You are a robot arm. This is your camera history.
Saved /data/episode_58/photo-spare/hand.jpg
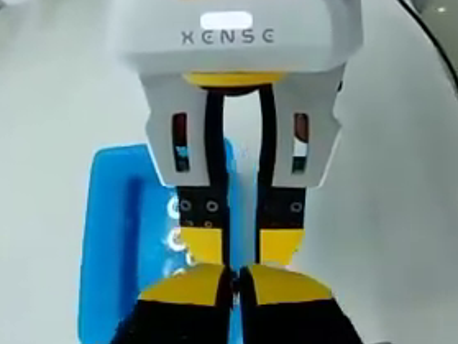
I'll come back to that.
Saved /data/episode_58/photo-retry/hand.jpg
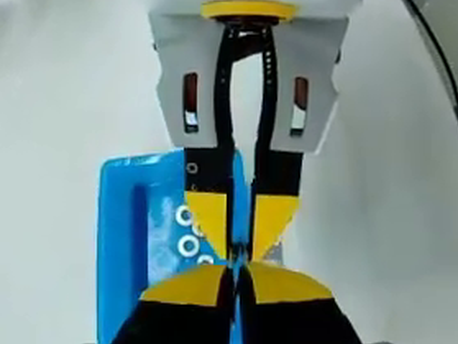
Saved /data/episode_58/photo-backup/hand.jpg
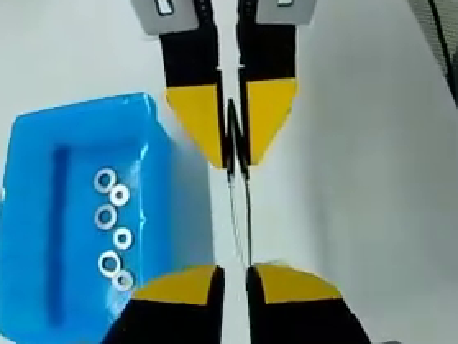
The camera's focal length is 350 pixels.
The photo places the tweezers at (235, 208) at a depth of 24 centimetres.
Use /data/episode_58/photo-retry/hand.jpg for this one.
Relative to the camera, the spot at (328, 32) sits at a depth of 13 centimetres.
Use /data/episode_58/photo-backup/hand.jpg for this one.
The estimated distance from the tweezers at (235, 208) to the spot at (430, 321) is 16 centimetres.
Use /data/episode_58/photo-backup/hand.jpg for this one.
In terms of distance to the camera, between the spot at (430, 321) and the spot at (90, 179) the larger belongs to the spot at (90, 179).
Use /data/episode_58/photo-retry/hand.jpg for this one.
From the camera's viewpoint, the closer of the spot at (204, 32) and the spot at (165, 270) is the spot at (204, 32).
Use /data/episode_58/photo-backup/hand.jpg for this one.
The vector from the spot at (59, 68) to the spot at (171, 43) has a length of 24 centimetres.
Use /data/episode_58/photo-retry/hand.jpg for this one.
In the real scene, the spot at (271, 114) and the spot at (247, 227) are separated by 13 centimetres, point to point.
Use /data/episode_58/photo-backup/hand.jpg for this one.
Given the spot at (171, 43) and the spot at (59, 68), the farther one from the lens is the spot at (59, 68).
